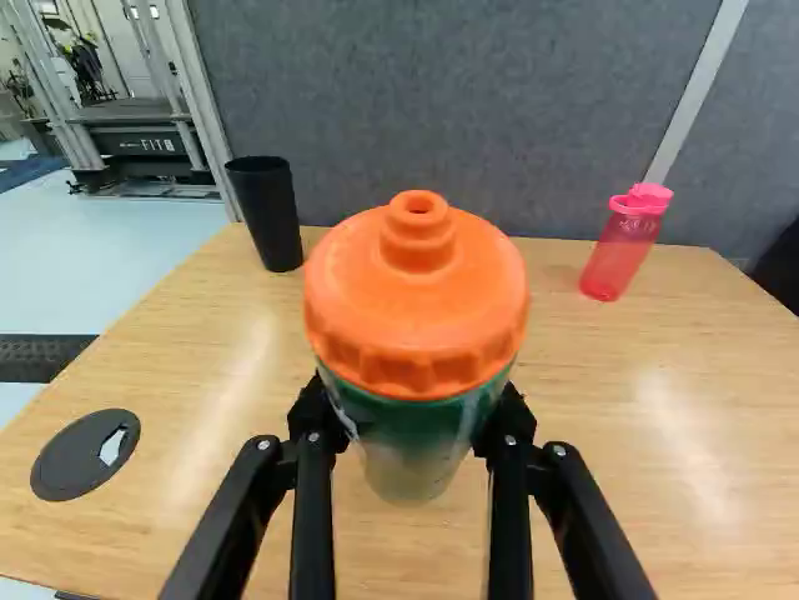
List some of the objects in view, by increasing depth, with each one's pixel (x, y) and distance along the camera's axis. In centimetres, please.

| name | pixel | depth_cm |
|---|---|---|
| pink water bottle | [628, 235] | 40.3 |
| black cup | [262, 185] | 40.4 |
| treadmill | [137, 139] | 211.6 |

